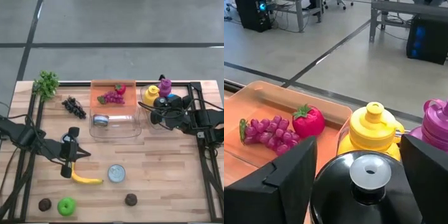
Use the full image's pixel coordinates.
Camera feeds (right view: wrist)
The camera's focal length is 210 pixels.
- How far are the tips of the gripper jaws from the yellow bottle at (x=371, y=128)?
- about 85 mm
